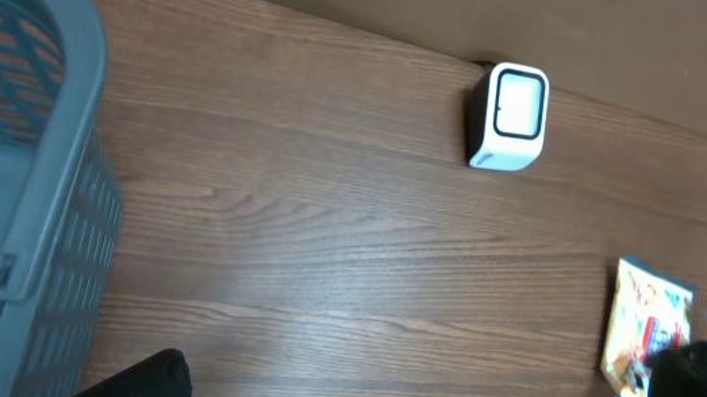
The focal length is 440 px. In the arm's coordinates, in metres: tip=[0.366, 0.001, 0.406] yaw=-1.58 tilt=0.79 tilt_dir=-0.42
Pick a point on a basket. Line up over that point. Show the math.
Basket: at (47, 184)
Where the gripper would land: (264, 337)
Gap right in the picture: about -0.119 m
Gap up in the picture: about 0.071 m
Picture right, in the arm's axes = (cos(yaw), sin(yaw)) = (cos(-1.58), sin(-1.58)) = (-0.009, -1.000)
Picture up, in the arm's axes = (-sin(yaw), cos(yaw)) = (1.000, -0.009)
Move = gap right * picture right + gap up * picture up = -0.119 * (-0.009, -1.000) + 0.071 * (1.000, -0.009) = (0.072, 0.118) m
New position = tip + move = (0.366, 0.001) + (0.072, 0.118) = (0.438, 0.119) m
Distance to move = sqrt(0.072^2 + 0.118^2) = 0.138 m
Lined up already (within 0.02 m)? 0.138 >= 0.02, so no
